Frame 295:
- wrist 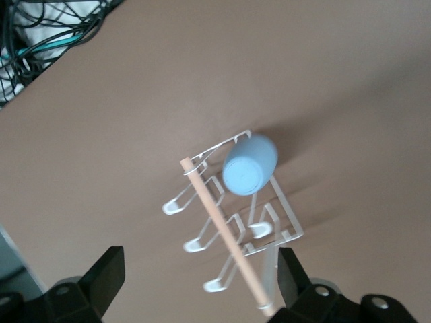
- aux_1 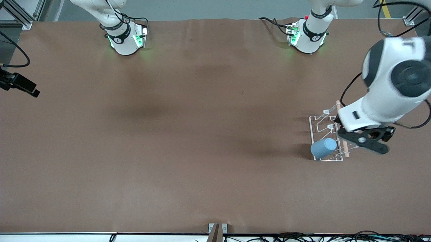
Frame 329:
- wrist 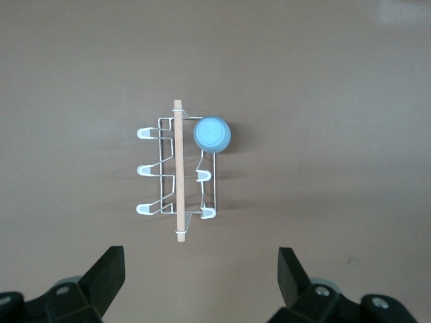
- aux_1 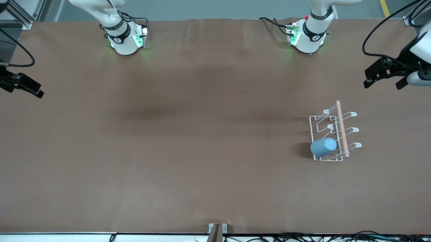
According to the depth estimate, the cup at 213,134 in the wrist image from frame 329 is 46.8 centimeters from the camera.
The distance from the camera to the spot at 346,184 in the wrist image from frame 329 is 63.8 centimeters.
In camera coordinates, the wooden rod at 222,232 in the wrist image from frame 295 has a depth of 35.0 centimeters.
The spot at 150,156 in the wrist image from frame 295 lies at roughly 53.8 centimeters from the camera.
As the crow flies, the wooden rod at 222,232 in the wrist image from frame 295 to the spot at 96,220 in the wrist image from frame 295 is 39.9 centimeters.
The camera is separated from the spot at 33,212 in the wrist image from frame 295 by 65.4 centimeters.
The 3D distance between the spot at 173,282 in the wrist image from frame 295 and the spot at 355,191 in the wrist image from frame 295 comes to 44.5 centimeters.
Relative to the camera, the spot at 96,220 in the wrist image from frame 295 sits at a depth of 61.6 centimeters.
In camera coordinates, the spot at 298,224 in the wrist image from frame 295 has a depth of 50.0 centimeters.
